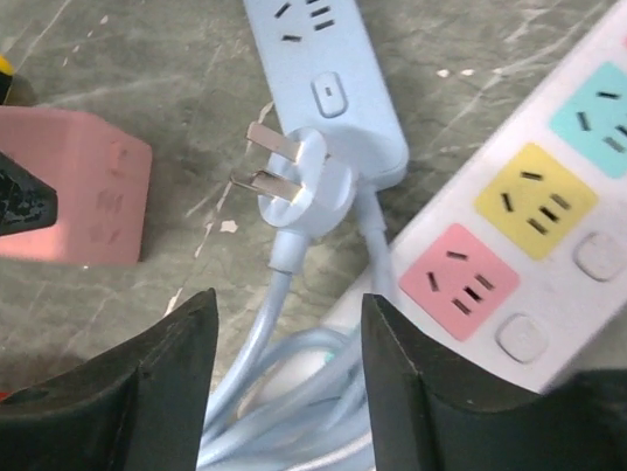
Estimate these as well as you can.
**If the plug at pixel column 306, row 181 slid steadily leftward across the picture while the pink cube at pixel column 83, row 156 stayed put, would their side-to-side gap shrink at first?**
yes

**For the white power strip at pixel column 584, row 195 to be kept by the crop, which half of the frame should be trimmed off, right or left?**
left

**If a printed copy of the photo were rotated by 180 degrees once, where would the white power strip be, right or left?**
left

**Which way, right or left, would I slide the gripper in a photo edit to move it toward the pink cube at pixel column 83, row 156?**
left

